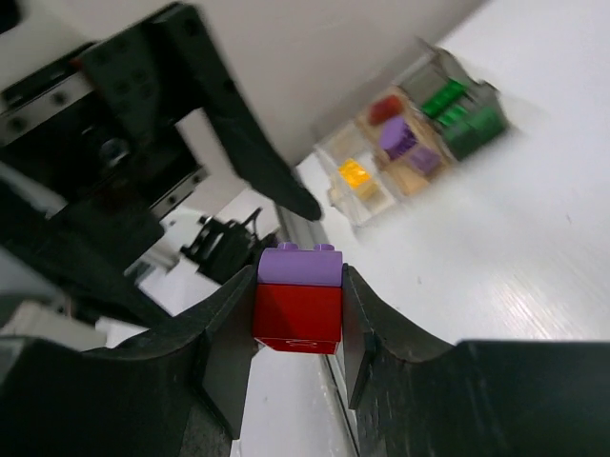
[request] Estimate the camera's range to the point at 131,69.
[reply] 7 inches
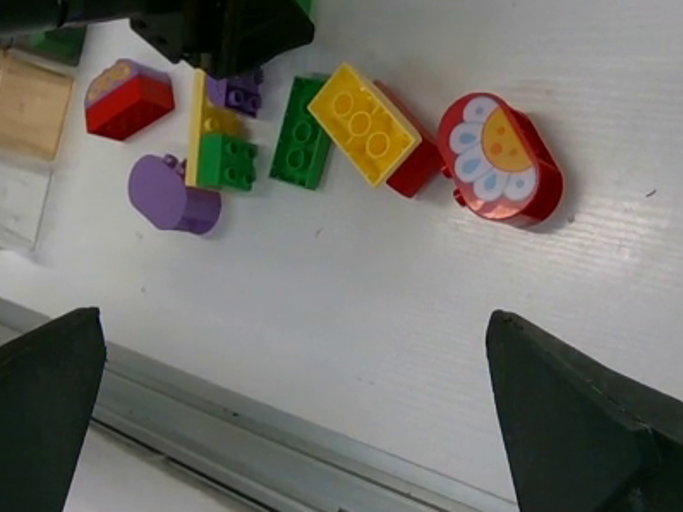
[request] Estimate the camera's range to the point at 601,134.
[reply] 12 inches
